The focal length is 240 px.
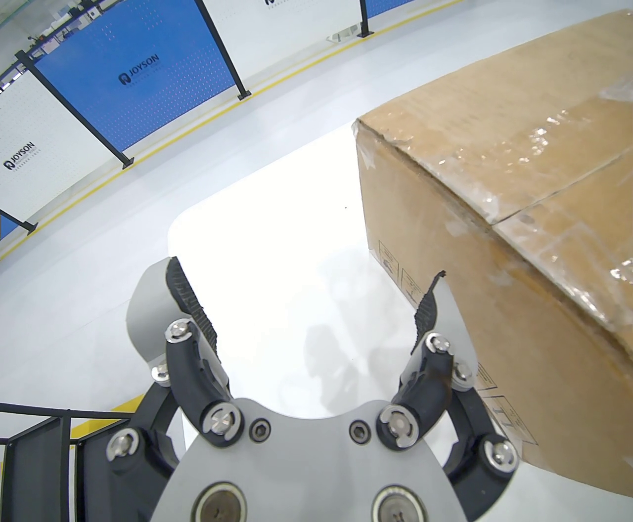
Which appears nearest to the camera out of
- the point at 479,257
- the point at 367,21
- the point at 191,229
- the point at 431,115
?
the point at 479,257

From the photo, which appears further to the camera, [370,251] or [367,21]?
[367,21]

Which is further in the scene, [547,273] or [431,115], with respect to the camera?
[431,115]

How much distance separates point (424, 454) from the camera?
0.174 ft

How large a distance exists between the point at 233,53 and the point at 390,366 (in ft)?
9.564

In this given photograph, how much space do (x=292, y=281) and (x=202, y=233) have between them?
19.6 centimetres

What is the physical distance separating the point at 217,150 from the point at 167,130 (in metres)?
0.871

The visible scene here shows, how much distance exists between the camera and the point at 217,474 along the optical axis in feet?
0.165

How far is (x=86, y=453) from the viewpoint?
925 mm

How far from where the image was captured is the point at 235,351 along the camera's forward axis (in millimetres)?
278

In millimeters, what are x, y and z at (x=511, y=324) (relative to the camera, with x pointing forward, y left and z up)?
(110, -99, -28)

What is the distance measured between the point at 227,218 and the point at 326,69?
2.506m

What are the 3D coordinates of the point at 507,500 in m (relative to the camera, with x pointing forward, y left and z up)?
(0.154, -0.150, -0.175)

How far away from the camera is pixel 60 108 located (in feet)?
6.012

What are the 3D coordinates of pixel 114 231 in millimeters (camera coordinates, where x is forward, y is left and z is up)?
(1820, 1534, 288)

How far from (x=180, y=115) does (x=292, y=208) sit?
2.692 meters

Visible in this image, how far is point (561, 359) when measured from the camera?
87 mm

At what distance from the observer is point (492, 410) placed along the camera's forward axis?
17.5 centimetres

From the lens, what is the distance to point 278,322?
0.282 meters

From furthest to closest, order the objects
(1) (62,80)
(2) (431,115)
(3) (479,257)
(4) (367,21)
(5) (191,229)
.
(4) (367,21) → (1) (62,80) → (5) (191,229) → (2) (431,115) → (3) (479,257)

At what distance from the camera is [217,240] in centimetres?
37.6

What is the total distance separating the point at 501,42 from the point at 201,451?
9.382ft
